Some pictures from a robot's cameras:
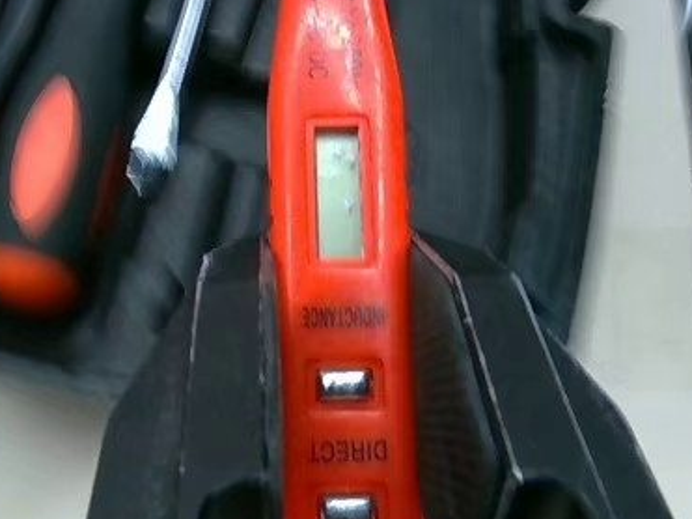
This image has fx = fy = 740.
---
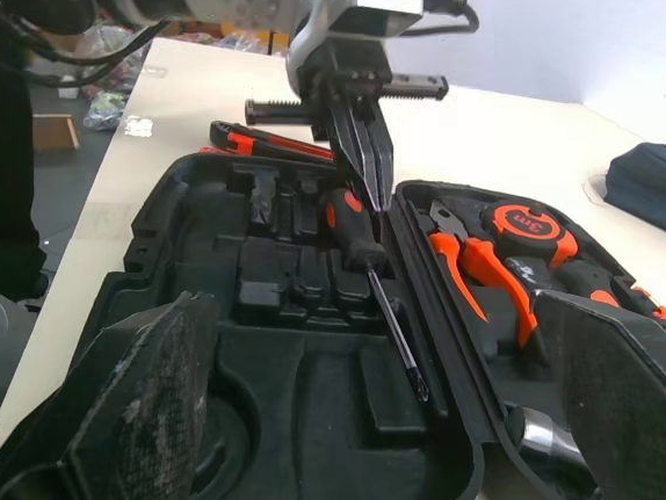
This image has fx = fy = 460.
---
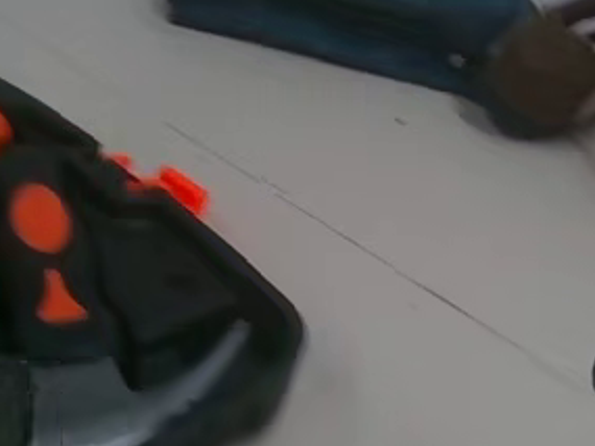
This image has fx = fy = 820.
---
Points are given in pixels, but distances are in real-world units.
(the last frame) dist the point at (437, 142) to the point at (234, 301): 21.6 cm
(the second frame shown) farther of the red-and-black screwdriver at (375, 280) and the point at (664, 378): the red-and-black screwdriver at (375, 280)
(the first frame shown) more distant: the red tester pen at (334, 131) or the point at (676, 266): the point at (676, 266)
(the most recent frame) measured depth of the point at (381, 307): 31.2 cm
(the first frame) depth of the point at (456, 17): 19.7 cm
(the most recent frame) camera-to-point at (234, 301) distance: 26.0 cm
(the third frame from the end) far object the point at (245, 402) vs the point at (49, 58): the point at (49, 58)
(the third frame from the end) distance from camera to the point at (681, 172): 20.4 cm
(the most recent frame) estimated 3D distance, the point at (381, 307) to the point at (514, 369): 5.4 cm
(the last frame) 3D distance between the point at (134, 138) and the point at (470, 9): 21.9 cm
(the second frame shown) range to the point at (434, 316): 21.0 cm
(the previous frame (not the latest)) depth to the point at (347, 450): 16.1 cm
